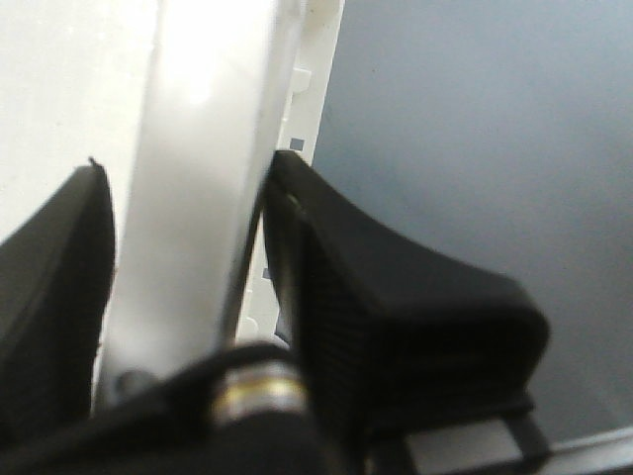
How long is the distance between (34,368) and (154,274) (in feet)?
0.081

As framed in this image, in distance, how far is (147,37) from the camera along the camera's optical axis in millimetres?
278

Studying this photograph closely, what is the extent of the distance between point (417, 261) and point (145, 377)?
0.050 m

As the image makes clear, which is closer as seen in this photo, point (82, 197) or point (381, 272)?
point (381, 272)

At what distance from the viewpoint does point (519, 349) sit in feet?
0.206

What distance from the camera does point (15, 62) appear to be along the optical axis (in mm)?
271

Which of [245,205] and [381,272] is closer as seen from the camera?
[381,272]

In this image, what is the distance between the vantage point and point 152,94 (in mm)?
86

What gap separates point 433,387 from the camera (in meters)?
0.062

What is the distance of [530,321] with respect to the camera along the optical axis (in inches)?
2.39

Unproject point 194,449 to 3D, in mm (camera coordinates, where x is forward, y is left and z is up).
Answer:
(57, 14, -26)

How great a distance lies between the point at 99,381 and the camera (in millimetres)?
86

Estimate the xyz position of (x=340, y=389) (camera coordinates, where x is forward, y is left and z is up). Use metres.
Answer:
(0.071, -0.004, -0.024)

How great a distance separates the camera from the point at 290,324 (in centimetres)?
10.2

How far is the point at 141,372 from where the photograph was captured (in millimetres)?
85

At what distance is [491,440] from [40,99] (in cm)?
26.2

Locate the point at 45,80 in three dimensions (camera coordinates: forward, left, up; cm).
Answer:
(24.7, 13.4, 7.0)

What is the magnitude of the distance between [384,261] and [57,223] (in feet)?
0.190

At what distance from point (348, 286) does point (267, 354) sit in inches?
0.56
